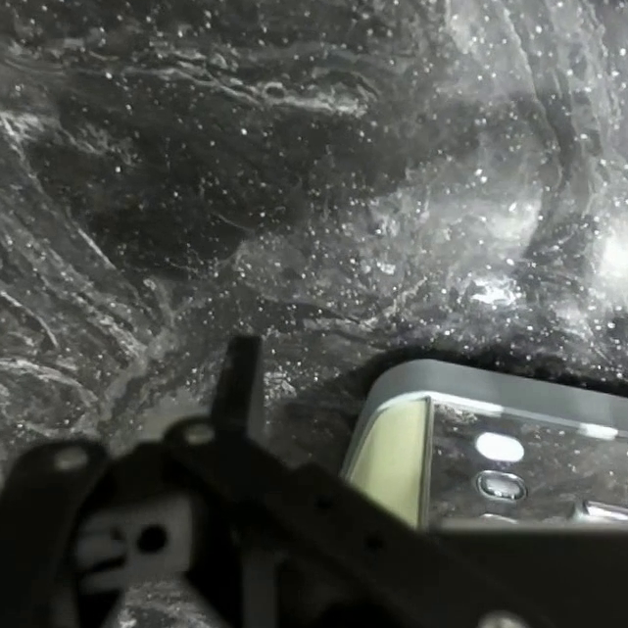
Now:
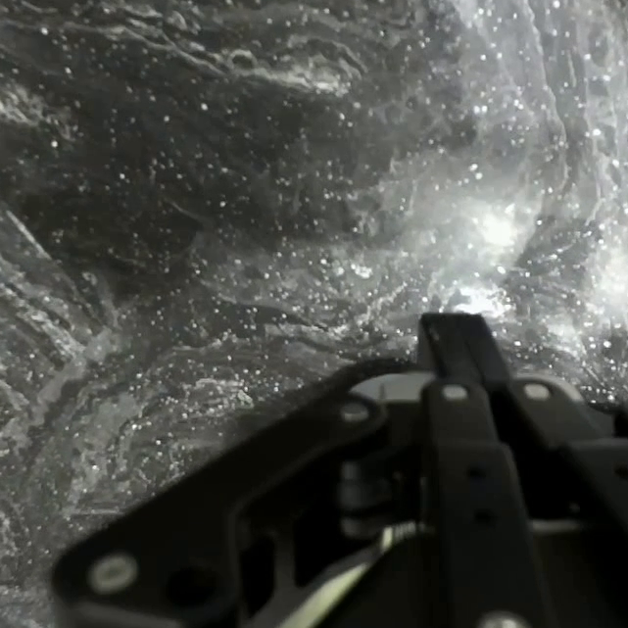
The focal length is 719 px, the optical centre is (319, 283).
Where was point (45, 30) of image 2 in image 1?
[109, 75]
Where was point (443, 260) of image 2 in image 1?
[457, 255]
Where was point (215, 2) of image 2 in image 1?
[249, 44]
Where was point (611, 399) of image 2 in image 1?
[620, 376]
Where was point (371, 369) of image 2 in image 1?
[400, 357]
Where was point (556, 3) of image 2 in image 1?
[539, 29]
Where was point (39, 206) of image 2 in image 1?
[105, 223]
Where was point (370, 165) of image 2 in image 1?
[388, 174]
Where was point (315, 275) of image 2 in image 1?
[346, 274]
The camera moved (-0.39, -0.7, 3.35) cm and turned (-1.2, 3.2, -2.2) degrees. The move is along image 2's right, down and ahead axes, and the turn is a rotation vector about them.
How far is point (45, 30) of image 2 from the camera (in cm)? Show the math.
In image 1: (109, 75)
Lens distortion: small
Corrected for the turn = (109, 75) rotated by (1.2, -3.2, 2.2) degrees = (72, 46)
Disparity in x = 72 − 45 = 27 px
Pixels from centre = 72 − 319 = -247 px
Depth = (focal length × move right − pixels from centre × move ahead) / disparity = (719 × (-0.39) − (-247) × 3.35) / 27 = (-280.41 − (-827.45)) / 27 = 547.04 / 27 = 20.3 cm
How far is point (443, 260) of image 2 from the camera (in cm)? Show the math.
In image 1: (457, 255)
Lens distortion: small
Corrected for the turn = (457, 255) rotated by (1.2, -3.2, 2.2) degrees = (417, 245)
Disparity in x = 417 − 443 = -26 px
Pixels from centre = 417 − 319 = 98 px
Depth = (focal length × move right − pixels from centre × move ahead) / disparity = (719 × (-0.39) − 98 × 3.35) / (-26) = (-280.41 − 328.3) / (-26) = -608.71 / (-26) = 23.4 cm
